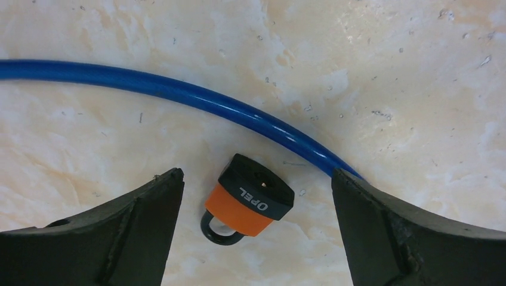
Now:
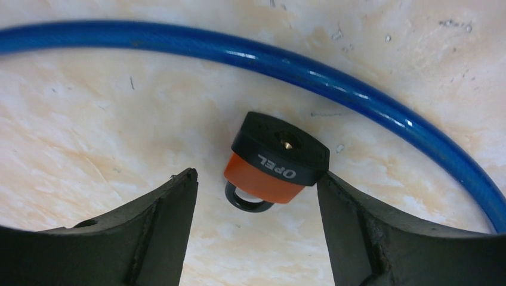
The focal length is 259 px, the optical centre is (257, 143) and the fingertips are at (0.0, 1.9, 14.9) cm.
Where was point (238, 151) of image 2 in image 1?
[223, 182]
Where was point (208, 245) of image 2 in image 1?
[169, 281]
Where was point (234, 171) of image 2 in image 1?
[215, 200]
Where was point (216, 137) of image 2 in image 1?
[202, 172]
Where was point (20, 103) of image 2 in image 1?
[20, 120]
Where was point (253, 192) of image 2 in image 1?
[228, 222]
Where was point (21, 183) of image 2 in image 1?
out of view
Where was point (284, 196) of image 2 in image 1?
[254, 228]
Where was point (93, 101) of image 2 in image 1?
[98, 127]
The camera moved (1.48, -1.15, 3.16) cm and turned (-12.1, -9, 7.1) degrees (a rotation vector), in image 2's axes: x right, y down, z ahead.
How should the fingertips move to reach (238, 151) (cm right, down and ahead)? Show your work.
Same point in image 1: (223, 182)
Lens distortion: small
With the camera's turn undone = (223, 182) rotated by (12.1, 9, -7.1) degrees = (266, 128)
Disparity in x = 266 - 238 = 28 px
Pixels from centre = 266 - 257 = 9 px
Depth = (focal length * move right - pixels from centre * move ahead) / disparity = (259 * 1.48 - 9 * 3.16) / 28 = (383.32 - 28.44) / 28 = 354.88 / 28 = 12.7 cm
Right of the camera = (x - centre x) * depth / focal length = (238 - 257) * 12.7 / 259 = -0.9 cm
Down from the camera = (y - centre y) * depth / focal length = (151 - 143) * 12.7 / 259 = 0.4 cm
Offset = (right, down, depth) - fingertips = (-0.9, 0.4, 12.7) - (0.0, 1.9, 14.9) = (-0.9, -1.5, -2.2) cm
Between the fingers? no
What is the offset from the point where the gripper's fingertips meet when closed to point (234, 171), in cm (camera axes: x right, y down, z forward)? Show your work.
Same point in image 1: (215, 200)
Lens distortion: small
With the camera's turn undone = (215, 200) rotated by (12.1, 9, -7.1) degrees = (260, 146)
Disparity in x = 260 - 234 = 26 px
Pixels from centre = 260 - 257 = 3 px
Depth = (focal length * move right - pixels from centre * move ahead) / disparity = (259 * 1.48 - 3 * 3.16) / 26 = (383.32 - 9.48) / 26 = 373.84 / 26 = 14.4 cm
Right of the camera = (x - centre x) * depth / focal length = (234 - 257) * 14.4 / 259 = -1.3 cm
Down from the camera = (y - centre y) * depth / focal length = (171 - 143) * 14.4 / 259 = 1.6 cm
Offset = (right, down, depth) - fingertips = (-1.3, 1.6, 14.4) - (0.0, 1.9, 14.9) = (-1.3, -0.3, -0.5) cm
Between the fingers? yes
